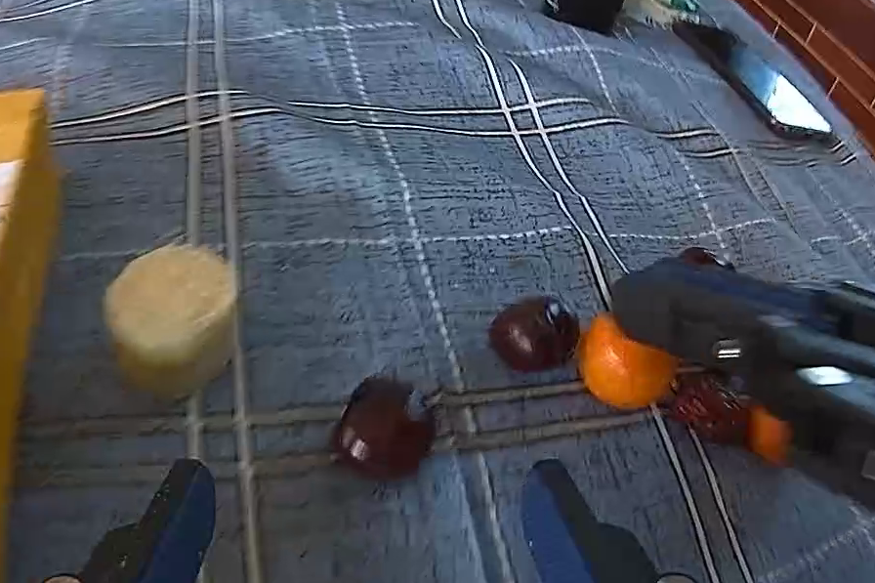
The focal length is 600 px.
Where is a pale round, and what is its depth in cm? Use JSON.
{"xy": [171, 320], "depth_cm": 15.3}
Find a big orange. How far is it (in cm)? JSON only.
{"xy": [625, 367], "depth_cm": 17.2}
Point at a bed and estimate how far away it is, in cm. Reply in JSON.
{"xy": [372, 95], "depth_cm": 27.7}
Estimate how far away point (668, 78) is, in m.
0.336
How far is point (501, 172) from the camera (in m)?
0.248
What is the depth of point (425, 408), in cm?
16.2
